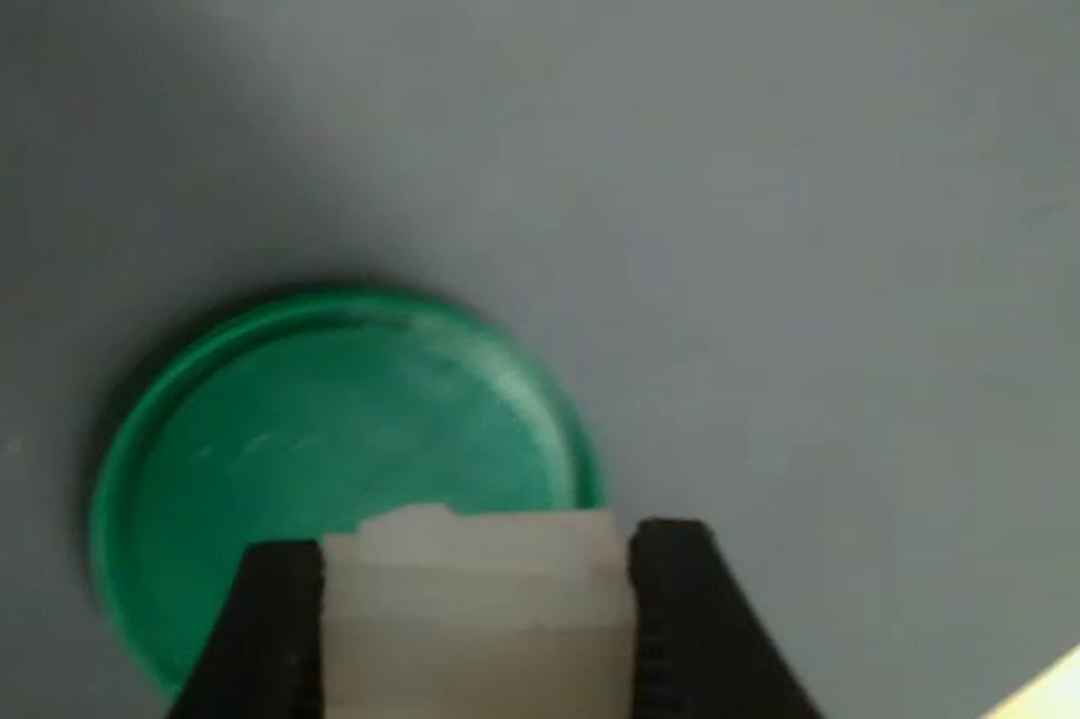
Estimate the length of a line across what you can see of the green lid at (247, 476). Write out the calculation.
True size ≈ 7.8 cm
Opposite edges: (86, 548), (525, 353)
Apparent size = √((525 - 86)² + (548 - 353)²) = 480 px
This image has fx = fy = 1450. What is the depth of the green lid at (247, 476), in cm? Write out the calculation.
Distance = focal length · true size / apparent size = 1450 · 7.8 / 480 = 23.6 cm
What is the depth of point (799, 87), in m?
0.235
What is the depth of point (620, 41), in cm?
22.8
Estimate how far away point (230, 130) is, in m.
0.223
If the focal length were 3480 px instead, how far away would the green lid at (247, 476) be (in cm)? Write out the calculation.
Distance = focal length · true size / apparent size = 3480 · 7.8 / 480 = 56.5 cm
